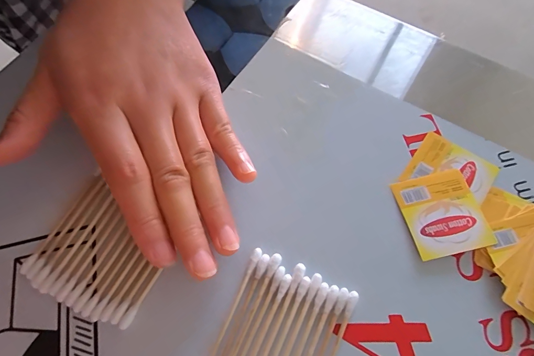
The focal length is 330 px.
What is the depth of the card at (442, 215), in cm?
17.3
